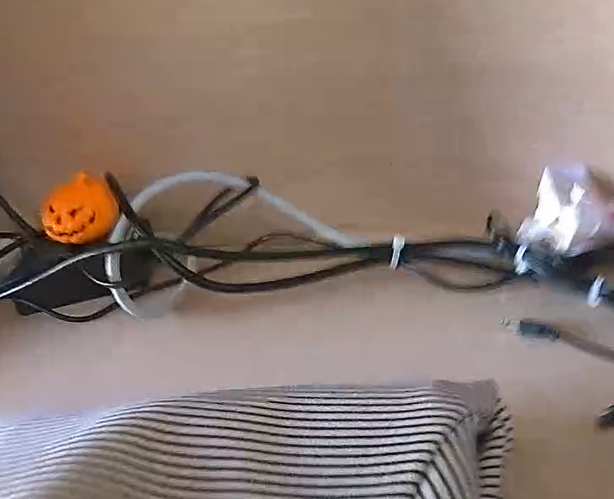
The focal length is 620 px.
### Find the depth of point (x=75, y=147).
46.1 centimeters.

### Has point (x=611, y=352) got more than 18 centimeters of space between it and the camera? Answer yes or no.
Yes.

### Tell me how far into the scene point (x=285, y=233) sits, measured from the camera.
40.2 centimeters.

### How far does the camera sit from point (x=172, y=287)?
43.0 centimeters.

### Quick one: depth of point (x=268, y=279)?
40.4 centimeters.

### I want the one farther from the camera, point (x=559, y=486) or point (x=159, y=42).
Point (x=159, y=42).

### How far are point (x=285, y=233) and point (x=159, y=42) from each other?
15.7 centimeters.

